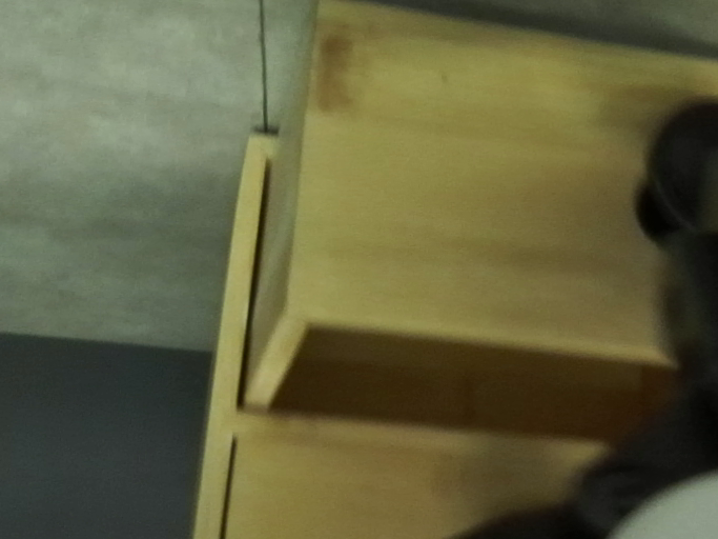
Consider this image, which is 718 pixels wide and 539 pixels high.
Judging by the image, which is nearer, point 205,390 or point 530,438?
point 530,438

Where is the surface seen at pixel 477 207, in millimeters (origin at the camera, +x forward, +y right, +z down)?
(220, 24, -12)

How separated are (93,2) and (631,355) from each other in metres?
0.14

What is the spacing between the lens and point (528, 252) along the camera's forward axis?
0.22 meters

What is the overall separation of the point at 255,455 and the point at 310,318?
0.322 ft

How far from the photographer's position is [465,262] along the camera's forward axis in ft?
0.71

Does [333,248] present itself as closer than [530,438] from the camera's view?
Yes

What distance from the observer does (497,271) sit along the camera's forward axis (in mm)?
217

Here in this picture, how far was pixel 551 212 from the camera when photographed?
222mm

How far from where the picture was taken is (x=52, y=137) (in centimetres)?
33.1

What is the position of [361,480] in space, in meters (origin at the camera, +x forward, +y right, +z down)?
(0.301, 0.001, 0.055)

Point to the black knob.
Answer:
(717,143)

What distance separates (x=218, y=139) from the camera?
0.32 metres

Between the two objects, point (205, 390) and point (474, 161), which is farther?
point (205, 390)

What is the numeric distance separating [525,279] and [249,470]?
0.11 meters

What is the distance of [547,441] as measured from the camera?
0.31m

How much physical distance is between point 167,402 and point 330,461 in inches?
12.46

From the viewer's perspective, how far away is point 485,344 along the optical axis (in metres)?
0.21
